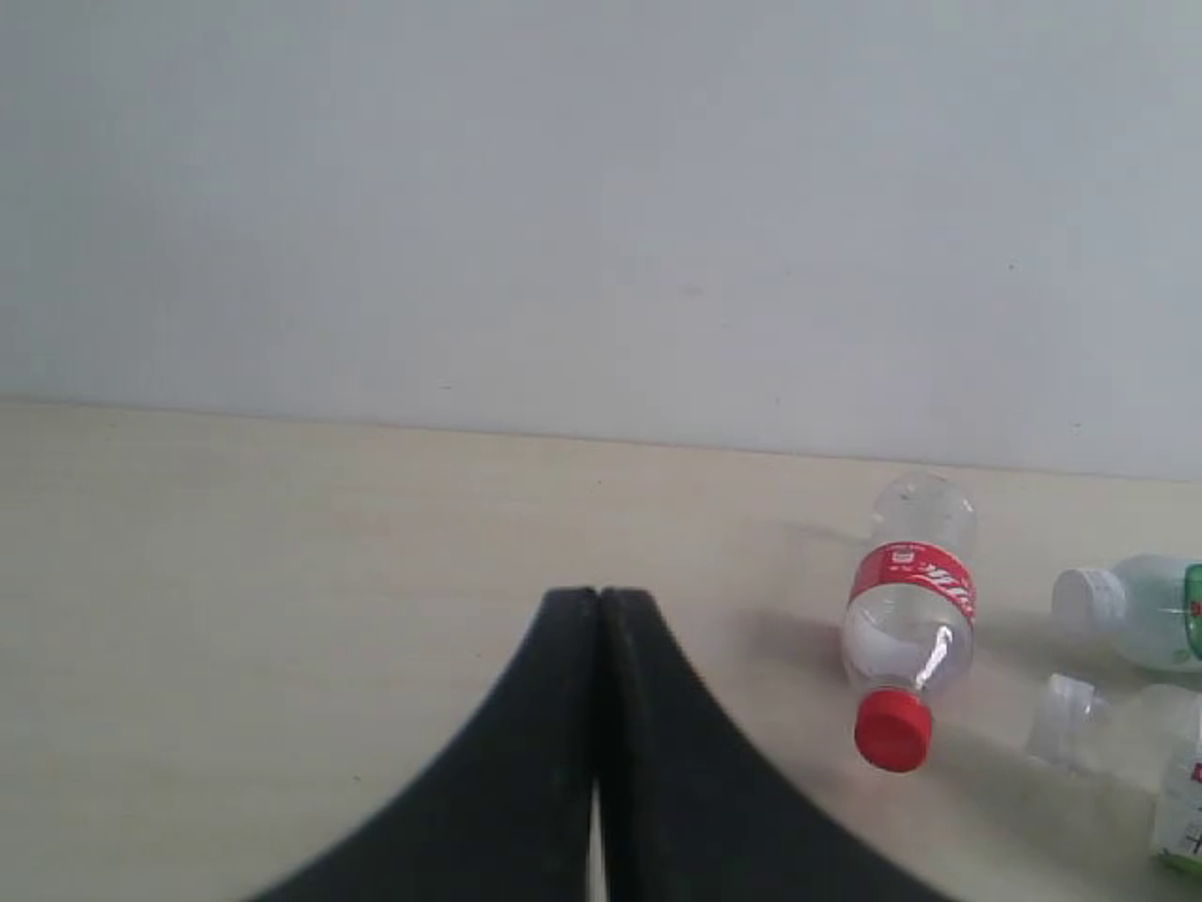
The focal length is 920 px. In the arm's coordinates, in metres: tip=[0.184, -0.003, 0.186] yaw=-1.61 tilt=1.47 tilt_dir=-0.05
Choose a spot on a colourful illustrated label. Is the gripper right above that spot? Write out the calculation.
Colourful illustrated label: at (1172, 775)
Spot straight below the gripper: below the image
Error right in the image ≈ 0.292 m
Error up in the image ≈ 0.222 m
Image right, in the arm's axes = (cos(yaw), sin(yaw)) = (cos(-1.61), sin(-1.61)) = (-0.039, -0.999)
Image up, in the arm's axes = (-sin(yaw), cos(yaw)) = (0.999, -0.039)
Move = error right × image right + error up × image up = 0.292 × (-0.039, -0.999) + 0.222 × (0.999, -0.039) = (0.210, -0.300) m
Target = tip + move = (0.184, -0.003) + (0.210, -0.300) = (0.394, -0.303) m
Distance to move = √(0.210² + (-0.300)²) = 0.366 m
Lined up (within 0.02 m)? 0.366 ≥ 0.02, so no
